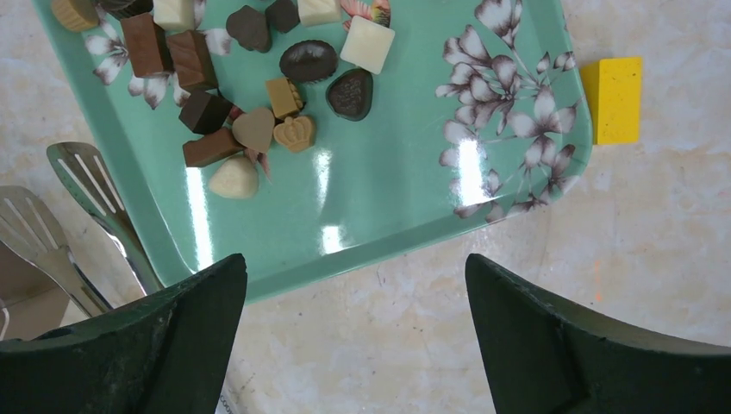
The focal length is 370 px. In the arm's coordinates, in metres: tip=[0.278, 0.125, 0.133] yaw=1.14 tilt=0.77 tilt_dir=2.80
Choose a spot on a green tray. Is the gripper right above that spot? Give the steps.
Green tray: at (465, 153)
Spot straight below the gripper: (372, 221)
Gap right in the image ~ 0.063 m
Gap up in the image ~ 0.048 m
Image right, in the arm's axes = (cos(yaw), sin(yaw)) = (cos(1.14), sin(1.14)) = (0.418, 0.909)
Image up, in the arm's axes = (-sin(yaw), cos(yaw)) = (-0.909, 0.418)
Move = gap right * image right + gap up * image up = 0.063 * (0.418, 0.909) + 0.048 * (-0.909, 0.418) = (-0.017, 0.077) m
Goal = tip + move = (0.278, 0.125) + (-0.017, 0.077) = (0.261, 0.202) m
Distance to move = sqrt((-0.017)**2 + 0.077**2) = 0.079 m
Lined up (within 0.02 m)? 0.079 >= 0.02, so no
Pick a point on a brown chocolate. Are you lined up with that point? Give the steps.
Brown chocolate: at (148, 51)
Spot straight below the gripper: (372, 221)
Gap right in the image ~ -0.142 m
Gap up in the image ~ 0.111 m
Image right, in the arm's axes = (cos(yaw), sin(yaw)) = (cos(1.14), sin(1.14)) = (0.418, 0.909)
Image up, in the arm's axes = (-sin(yaw), cos(yaw)) = (-0.909, 0.418)
Move = gap right * image right + gap up * image up = -0.142 * (0.418, 0.909) + 0.111 * (-0.909, 0.418) = (-0.160, -0.083) m
Goal = tip + move = (0.278, 0.125) + (-0.160, -0.083) = (0.118, 0.042) m
Distance to move = sqrt((-0.160)**2 + (-0.083)**2) = 0.180 m
Lined up (within 0.02 m)? 0.180 >= 0.02, so no
